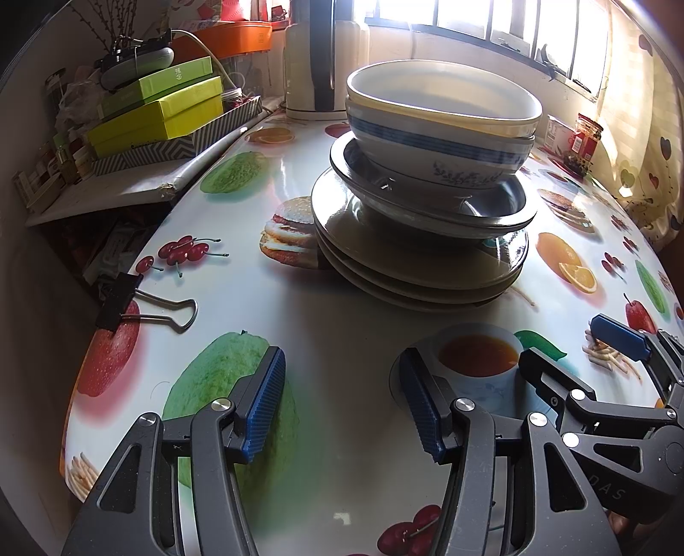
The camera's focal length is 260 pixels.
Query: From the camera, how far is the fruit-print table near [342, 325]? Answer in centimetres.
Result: 13.9 cm
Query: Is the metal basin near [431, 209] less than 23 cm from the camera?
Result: yes
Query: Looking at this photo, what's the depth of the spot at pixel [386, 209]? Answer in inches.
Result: 4.4 in
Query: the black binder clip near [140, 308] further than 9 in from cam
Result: no
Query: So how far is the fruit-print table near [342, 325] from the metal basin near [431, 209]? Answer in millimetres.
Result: 74 mm
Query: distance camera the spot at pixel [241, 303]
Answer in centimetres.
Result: 14.7 cm
